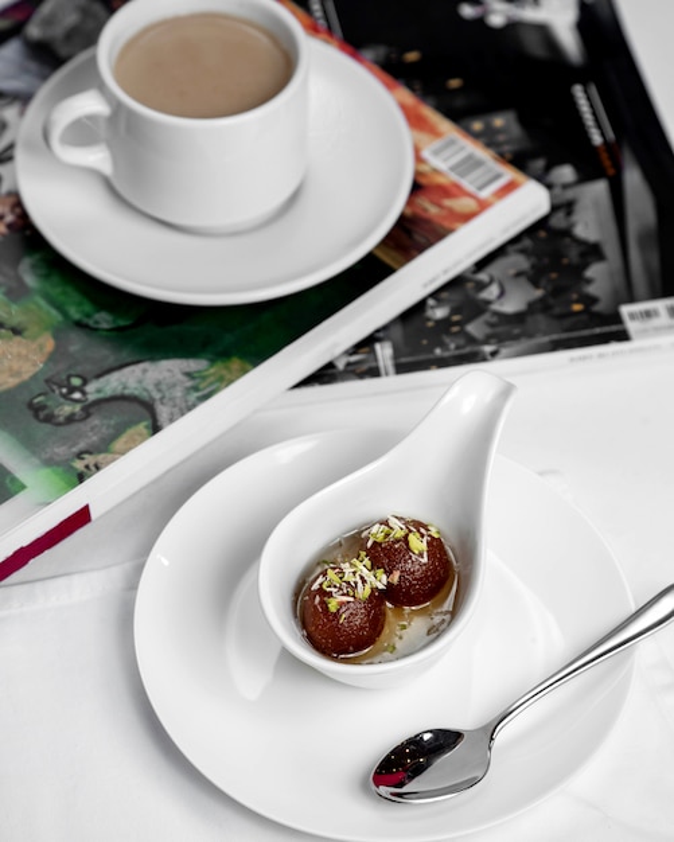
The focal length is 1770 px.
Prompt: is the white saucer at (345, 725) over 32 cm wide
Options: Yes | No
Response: No

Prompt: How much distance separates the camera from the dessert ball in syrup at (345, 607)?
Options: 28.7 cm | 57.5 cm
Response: 57.5 cm

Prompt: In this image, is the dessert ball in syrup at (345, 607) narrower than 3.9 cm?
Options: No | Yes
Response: Yes

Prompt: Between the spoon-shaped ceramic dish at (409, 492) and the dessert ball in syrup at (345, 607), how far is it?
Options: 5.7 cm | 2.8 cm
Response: 5.7 cm

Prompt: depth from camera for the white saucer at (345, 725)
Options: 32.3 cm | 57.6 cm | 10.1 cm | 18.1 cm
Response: 57.6 cm

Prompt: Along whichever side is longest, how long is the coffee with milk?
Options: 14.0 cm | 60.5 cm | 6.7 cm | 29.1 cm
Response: 6.7 cm

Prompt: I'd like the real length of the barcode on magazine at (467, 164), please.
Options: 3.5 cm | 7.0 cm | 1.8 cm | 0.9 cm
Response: 3.5 cm

